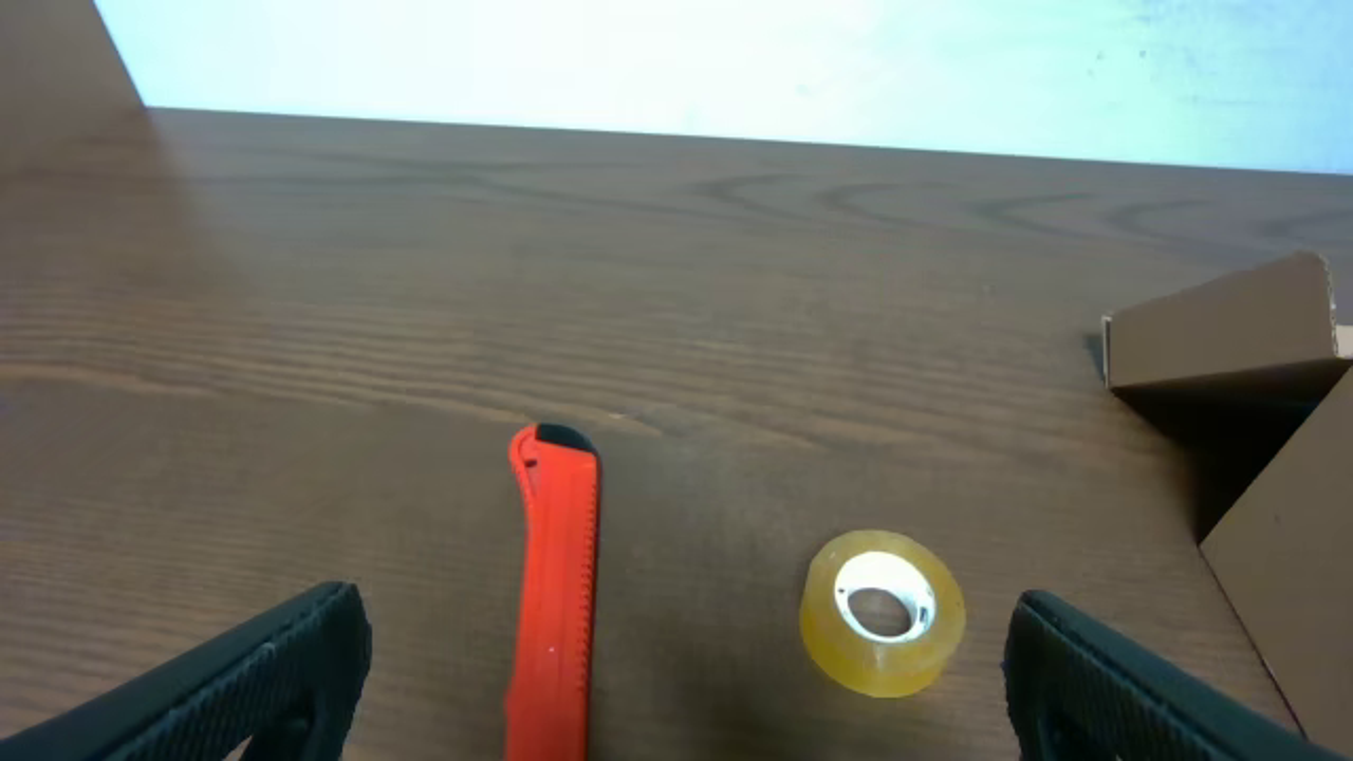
the red box cutter near (557, 463) range from camera:
11.1 inches
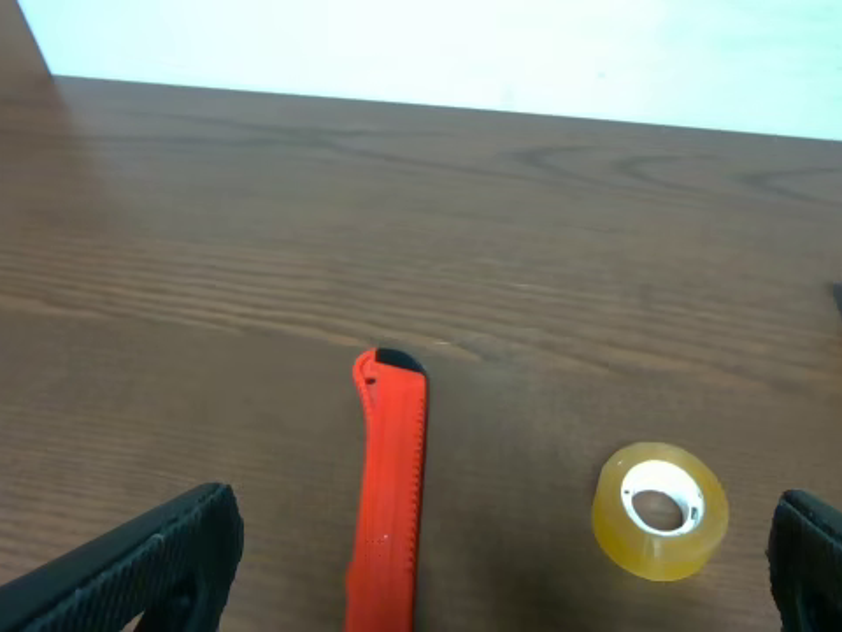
the yellow tape roll near (662, 553) range from camera:
8.8 inches
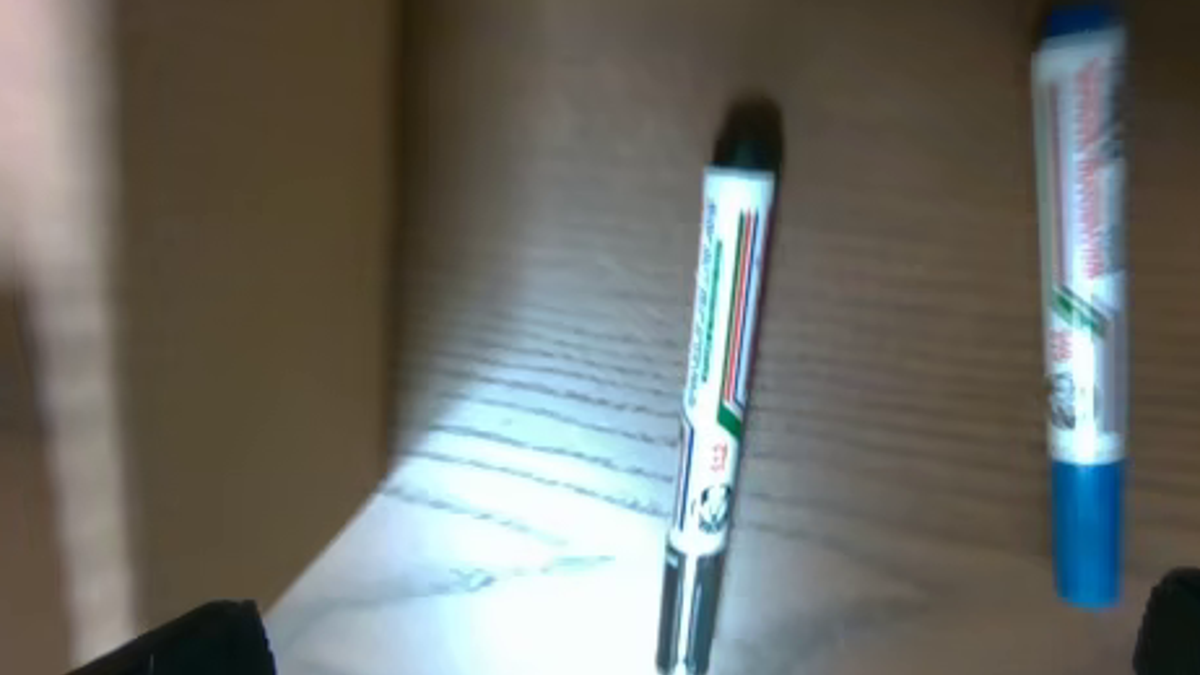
the blue marker near (1079, 55) range from camera:
6.6 inches
